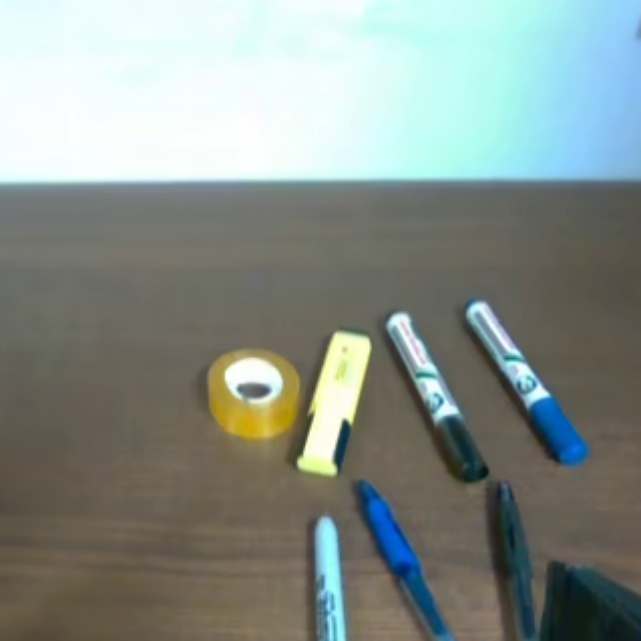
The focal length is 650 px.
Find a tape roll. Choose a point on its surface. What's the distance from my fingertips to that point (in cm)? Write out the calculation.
Where the fingertips would meet: at (233, 599), depth ≈ 9.5 cm
Tape roll: at (252, 382), depth ≈ 38.7 cm
Ahead = object depth − fingertip depth = 38.7 − 9.5 = 29.2 cm
Right of the fingertips ≈ 1.0 cm
Down from the fingertips ≈ -2.1 cm
Straight-line distance = √(ahead² + right² + down²) = √(29.2² + 1.0² + (-2.1)²) = 29.3 cm
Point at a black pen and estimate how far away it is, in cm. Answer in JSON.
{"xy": [515, 569], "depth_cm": 29.6}
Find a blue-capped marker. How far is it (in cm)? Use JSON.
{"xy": [565, 443], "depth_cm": 35.0}
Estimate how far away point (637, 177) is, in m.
0.61
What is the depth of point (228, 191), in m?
0.60
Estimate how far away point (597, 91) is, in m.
0.56
